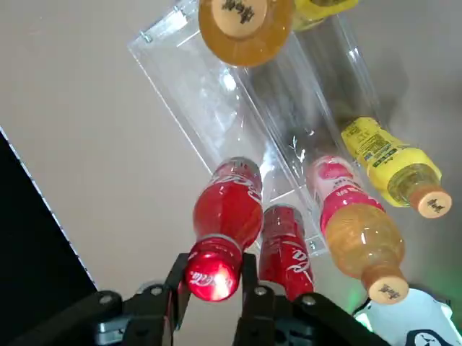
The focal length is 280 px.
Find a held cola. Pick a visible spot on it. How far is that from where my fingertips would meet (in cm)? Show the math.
Where the fingertips would meet: at (217, 267), depth ≈ 15.6 cm
Held cola: at (227, 215), depth ≈ 16.8 cm
Forward = object depth - fingertip depth = 16.8 - 15.6 = 1.2 cm
Right of the fingertips ≈ 0.6 cm
Down from the fingertips ≈ -2.7 cm
Straight-line distance = sqrt(forward^2 + right^2 + down^2) = sqrt(1.2^2 + 0.6^2 + (-2.7)^2) = 3.0 cm
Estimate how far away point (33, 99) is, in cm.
48.9
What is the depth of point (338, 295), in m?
0.603
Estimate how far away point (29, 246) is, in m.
0.556
